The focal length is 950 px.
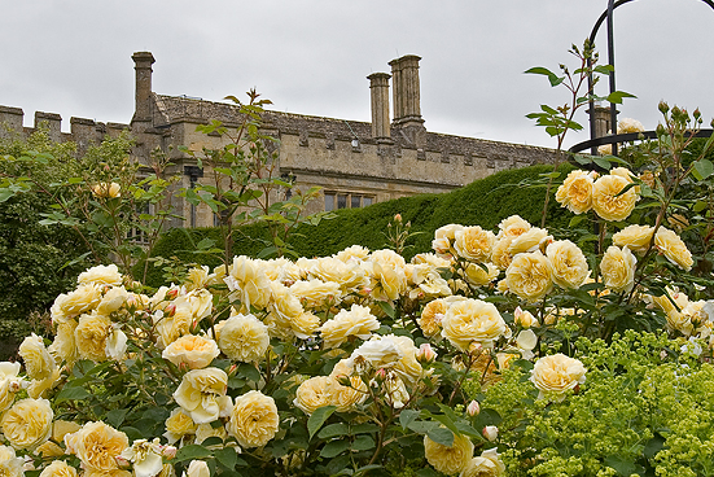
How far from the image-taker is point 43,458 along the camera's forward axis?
6.45 ft

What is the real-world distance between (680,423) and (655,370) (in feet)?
0.81

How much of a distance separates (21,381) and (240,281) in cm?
51

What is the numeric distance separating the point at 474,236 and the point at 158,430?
0.94m

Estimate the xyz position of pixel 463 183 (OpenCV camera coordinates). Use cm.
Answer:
(277, -143, 2470)

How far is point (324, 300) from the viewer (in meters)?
2.12

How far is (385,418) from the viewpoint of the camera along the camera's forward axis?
177 cm

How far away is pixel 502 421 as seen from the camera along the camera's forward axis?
1.85m

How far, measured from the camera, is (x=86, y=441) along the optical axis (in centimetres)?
174

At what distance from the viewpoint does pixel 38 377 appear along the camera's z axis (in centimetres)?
204

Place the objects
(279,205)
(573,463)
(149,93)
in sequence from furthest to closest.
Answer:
(149,93) > (279,205) > (573,463)

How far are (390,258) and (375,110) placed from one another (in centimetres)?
2337

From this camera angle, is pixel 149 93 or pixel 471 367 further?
pixel 149 93

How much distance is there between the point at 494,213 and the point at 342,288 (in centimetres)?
1034

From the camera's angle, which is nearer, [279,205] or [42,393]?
[42,393]

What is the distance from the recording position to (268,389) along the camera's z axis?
6.49ft

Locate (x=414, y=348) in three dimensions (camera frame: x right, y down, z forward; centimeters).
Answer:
(11, 21, 179)

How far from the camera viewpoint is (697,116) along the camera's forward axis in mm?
2908

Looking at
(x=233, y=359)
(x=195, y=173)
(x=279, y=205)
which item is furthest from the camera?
(x=195, y=173)

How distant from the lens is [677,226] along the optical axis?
3032 mm

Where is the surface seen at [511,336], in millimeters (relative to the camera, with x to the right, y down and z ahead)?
(372, 236, 2279)

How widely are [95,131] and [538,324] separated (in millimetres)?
21730

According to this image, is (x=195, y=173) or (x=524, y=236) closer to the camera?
(x=524, y=236)
